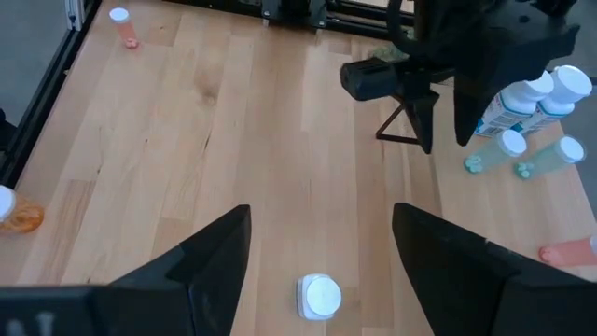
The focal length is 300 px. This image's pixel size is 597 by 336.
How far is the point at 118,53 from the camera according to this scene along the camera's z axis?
51.1 centimetres

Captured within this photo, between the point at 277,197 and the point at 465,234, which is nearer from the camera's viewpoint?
the point at 465,234

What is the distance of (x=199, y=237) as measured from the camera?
0.252 feet

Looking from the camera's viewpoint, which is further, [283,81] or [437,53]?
[283,81]

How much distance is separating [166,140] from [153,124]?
0.117ft

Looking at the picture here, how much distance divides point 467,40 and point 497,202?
20.7 cm

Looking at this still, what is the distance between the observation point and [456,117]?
289mm

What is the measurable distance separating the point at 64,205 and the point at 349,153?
418mm

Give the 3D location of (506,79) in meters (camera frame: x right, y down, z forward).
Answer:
(0.149, -0.060, 0.211)

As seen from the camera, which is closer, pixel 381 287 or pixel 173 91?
pixel 381 287

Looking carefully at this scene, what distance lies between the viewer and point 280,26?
596 millimetres

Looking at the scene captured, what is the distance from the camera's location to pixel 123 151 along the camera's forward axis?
0.441m

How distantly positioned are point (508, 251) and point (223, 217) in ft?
0.246

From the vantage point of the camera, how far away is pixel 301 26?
1.984 feet

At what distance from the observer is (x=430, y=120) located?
26.9 cm

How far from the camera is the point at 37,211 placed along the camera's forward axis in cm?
37.7

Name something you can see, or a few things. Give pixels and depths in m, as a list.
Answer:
- bottle (319, 296): 0.324 m

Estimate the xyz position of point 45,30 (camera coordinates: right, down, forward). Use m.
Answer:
(-0.430, -0.228, 0.507)
